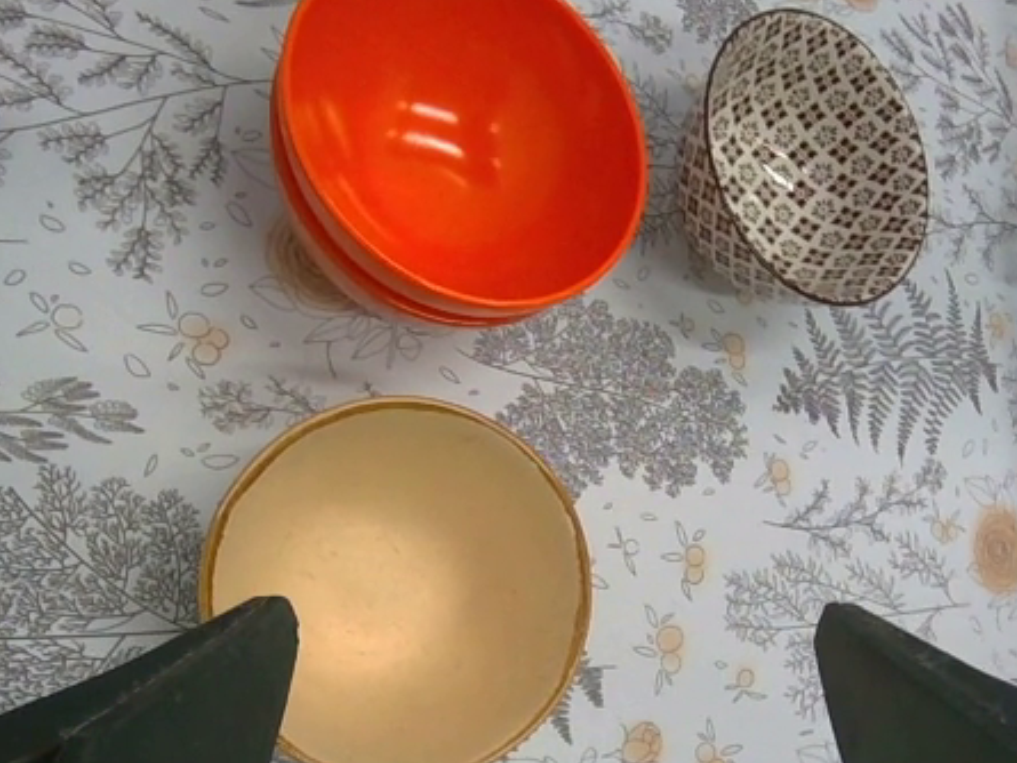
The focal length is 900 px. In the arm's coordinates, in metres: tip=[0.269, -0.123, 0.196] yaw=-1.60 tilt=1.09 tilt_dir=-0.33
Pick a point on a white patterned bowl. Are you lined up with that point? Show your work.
White patterned bowl: pixel (805, 183)
Spot straight below the gripper: (311, 625)
Offset right in the picture ≈ 0.204 m
Offset up in the picture ≈ 0.196 m
Picture right, in the arm's axes = (cos(yaw), sin(yaw)) = (cos(-1.60), sin(-1.60)) = (-0.029, -1.000)
Picture up, in the arm's axes = (-sin(yaw), cos(yaw)) = (1.000, -0.029)
Move = offset right · picture right + offset up · picture up = 0.204 · (-0.029, -1.000) + 0.196 · (1.000, -0.029) = (0.190, -0.210) m
New position = tip + move = (0.269, -0.123) + (0.190, -0.210) = (0.459, -0.333) m
Length of the move = √(0.190² + (-0.210)²) = 0.283 m
Lined up (within 0.02 m)? 0.283 ≥ 0.02, so no
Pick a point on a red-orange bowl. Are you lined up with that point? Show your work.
Red-orange bowl: pixel (369, 293)
Spot straight below the gripper: (311, 625)
Offset right in the picture ≈ 0.000 m
Offset up in the picture ≈ 0.096 m
Picture right, in the arm's axes = (cos(yaw), sin(yaw)) = (cos(-1.60), sin(-1.60)) = (-0.029, -1.000)
Picture up, in the arm's axes = (-sin(yaw), cos(yaw)) = (1.000, -0.029)
Move = offset right · picture right + offset up · picture up = 0.000 · (-0.029, -1.000) + 0.096 · (1.000, -0.029) = (0.096, -0.003) m
New position = tip + move = (0.269, -0.123) + (0.096, -0.003) = (0.365, -0.126) m
Length of the move = √(0.096² + (-0.003)²) = 0.096 m
Lined up (within 0.02 m)? 0.096 ≥ 0.02, so no
